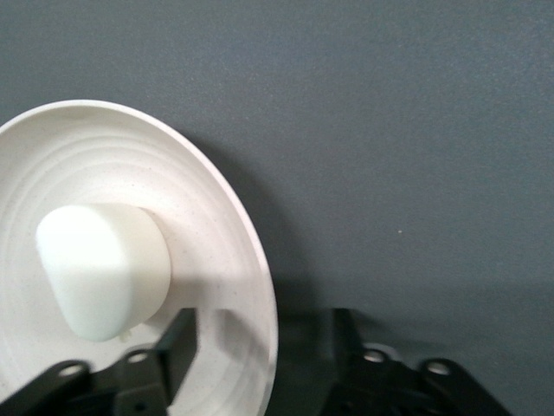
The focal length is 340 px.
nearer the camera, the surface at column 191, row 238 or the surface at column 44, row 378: the surface at column 44, row 378
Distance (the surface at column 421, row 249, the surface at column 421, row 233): 0.7 cm
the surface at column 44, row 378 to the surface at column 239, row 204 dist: 8.8 cm
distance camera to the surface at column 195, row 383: 16.3 cm
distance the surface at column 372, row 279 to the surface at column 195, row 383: 10.0 cm
